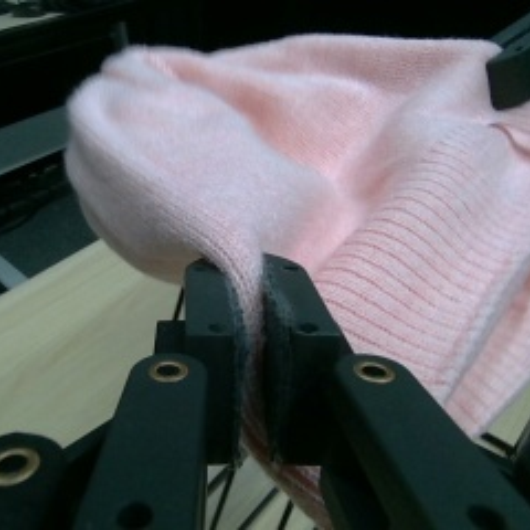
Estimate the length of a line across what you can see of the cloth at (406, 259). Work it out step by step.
True size ≈ 17.0 cm
Opposite edges: (254, 44), (507, 401)
Size in pixels = √((507 − 254)² + (401 − 44)²) = 438 px
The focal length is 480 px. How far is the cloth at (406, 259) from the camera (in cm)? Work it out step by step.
Depth = focal length × true size ÷ size in pixels = 480 × 17.0 ÷ 438 = 18.6 cm
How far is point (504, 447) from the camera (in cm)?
29.9
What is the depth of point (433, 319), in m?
0.133
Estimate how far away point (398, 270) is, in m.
0.139
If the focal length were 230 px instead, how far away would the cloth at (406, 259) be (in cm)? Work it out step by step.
Depth = focal length × true size ÷ size in pixels = 230 × 17.0 ÷ 438 = 8.9 cm
